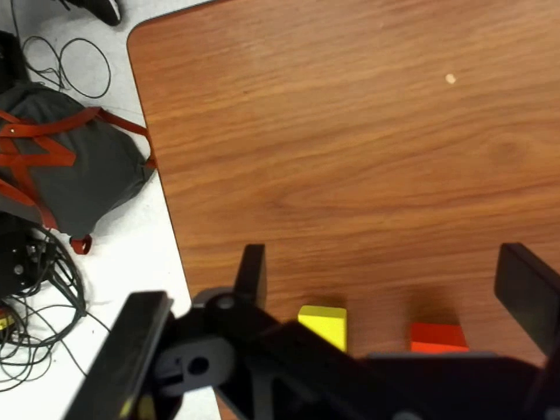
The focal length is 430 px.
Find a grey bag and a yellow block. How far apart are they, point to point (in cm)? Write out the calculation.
Grey bag: at (38, 161), depth ≈ 86.9 cm
Yellow block: at (325, 319), depth ≈ 25.8 cm
Offset across the image ≈ 58.8 cm
Depth offset = 86.9 - 25.8 = 61.1 cm
Distance = sqrt(offset across the image^2 + depth offset^2) = sqrt(58.8^2 + 61.1^2) = 84.8 cm
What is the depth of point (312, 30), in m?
0.243
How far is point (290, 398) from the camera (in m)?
0.096
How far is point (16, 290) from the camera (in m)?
1.131
